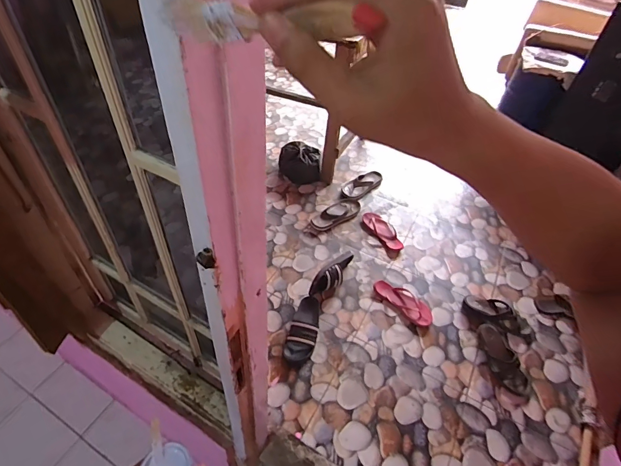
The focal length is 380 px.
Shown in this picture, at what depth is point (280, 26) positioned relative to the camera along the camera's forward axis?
0.655ft

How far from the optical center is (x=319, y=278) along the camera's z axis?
1.555m

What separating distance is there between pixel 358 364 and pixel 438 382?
0.886ft

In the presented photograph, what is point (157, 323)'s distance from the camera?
1.131 metres

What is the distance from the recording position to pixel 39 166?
2.628ft

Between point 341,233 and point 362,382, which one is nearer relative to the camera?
point 362,382

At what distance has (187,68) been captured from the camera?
283 mm

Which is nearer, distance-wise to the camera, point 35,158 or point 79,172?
point 79,172

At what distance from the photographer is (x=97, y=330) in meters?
1.164

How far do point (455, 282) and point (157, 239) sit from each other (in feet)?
4.295

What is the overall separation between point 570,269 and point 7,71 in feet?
2.921

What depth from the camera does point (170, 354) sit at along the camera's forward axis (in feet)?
3.671

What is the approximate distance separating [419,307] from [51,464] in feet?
4.848

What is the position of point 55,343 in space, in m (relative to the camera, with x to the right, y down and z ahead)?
(-0.717, 0.311, 1.028)

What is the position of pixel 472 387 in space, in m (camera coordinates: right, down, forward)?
(0.539, 0.517, 1.319)

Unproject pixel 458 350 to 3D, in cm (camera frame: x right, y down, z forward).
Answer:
(53.3, 42.8, 142.8)

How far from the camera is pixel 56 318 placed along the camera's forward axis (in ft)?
3.195

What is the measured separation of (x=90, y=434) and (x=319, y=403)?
0.923m

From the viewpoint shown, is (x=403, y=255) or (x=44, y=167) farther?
(x=403, y=255)

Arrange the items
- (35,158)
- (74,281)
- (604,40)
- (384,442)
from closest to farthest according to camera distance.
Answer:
(35,158), (74,281), (384,442), (604,40)

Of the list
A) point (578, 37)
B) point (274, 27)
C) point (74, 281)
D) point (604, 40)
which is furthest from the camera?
point (578, 37)

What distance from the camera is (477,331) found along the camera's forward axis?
1456 mm

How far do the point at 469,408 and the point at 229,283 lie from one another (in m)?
1.109
